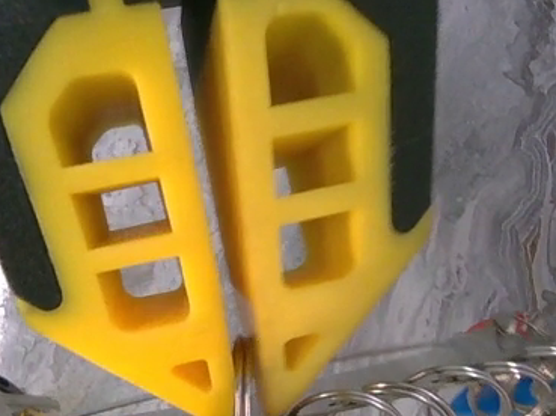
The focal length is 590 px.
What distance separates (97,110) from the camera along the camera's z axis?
0.241 ft

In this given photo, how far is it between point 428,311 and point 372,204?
19.9 centimetres

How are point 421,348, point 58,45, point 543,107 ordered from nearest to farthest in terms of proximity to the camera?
point 58,45, point 421,348, point 543,107

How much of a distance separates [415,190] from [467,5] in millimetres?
271

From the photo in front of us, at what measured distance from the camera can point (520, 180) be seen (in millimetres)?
289

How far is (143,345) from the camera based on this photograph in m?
0.076

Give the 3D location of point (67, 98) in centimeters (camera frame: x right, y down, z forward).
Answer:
(-2.4, -1.2, 6.5)

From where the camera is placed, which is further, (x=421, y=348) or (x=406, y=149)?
(x=421, y=348)

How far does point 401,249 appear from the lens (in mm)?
81

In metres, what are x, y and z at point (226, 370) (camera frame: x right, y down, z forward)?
(-0.007, 0.023, 0.081)

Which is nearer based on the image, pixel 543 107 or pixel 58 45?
pixel 58 45

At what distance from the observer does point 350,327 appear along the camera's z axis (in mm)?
83

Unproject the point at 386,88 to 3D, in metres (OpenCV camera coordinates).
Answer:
(0.013, -0.014, 0.072)

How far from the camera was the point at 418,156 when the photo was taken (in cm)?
7.7

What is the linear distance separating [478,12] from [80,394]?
0.267 m

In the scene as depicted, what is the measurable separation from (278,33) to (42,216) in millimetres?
35

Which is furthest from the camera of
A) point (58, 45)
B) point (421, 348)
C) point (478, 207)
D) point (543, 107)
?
point (543, 107)

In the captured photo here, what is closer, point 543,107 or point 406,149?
point 406,149

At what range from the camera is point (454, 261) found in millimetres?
272

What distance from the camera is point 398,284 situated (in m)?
0.265

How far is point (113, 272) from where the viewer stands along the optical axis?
76 millimetres

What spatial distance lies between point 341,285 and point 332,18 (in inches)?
1.35

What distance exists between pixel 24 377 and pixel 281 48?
0.679 ft
